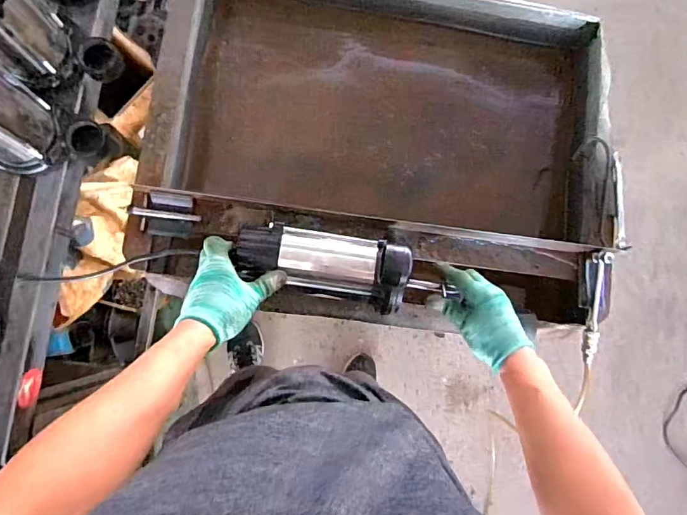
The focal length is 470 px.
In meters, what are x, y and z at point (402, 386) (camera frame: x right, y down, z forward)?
(0.188, 0.404, 1.472)

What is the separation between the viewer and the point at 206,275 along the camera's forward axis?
1.898ft

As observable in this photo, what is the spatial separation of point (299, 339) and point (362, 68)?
2.776 feet

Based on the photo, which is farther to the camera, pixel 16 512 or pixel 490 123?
pixel 490 123

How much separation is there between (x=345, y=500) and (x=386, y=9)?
2.583 feet

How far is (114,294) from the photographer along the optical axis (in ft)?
4.431

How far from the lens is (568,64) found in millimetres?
842

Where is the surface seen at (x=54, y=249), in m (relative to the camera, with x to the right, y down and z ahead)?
(-0.426, -0.012, 0.709)

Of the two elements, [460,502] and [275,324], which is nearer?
[460,502]

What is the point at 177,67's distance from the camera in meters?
0.735

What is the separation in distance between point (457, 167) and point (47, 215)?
27.81 inches

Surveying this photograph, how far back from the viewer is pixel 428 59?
0.866m

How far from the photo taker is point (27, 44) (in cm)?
61.9

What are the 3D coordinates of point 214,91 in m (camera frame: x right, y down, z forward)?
(-0.232, -0.302, 0.860)

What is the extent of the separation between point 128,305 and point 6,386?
71.8cm

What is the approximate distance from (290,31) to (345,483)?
76.2 centimetres

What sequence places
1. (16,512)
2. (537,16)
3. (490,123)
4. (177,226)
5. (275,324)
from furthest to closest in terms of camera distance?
(275,324) → (490,123) → (537,16) → (177,226) → (16,512)

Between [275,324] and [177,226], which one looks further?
[275,324]

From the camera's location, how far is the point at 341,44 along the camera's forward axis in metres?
0.850

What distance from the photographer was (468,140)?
910 millimetres

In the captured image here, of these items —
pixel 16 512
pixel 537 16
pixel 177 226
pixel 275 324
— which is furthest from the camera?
pixel 275 324

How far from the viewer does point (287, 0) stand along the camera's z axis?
82.2cm

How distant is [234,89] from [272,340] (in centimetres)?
81.2
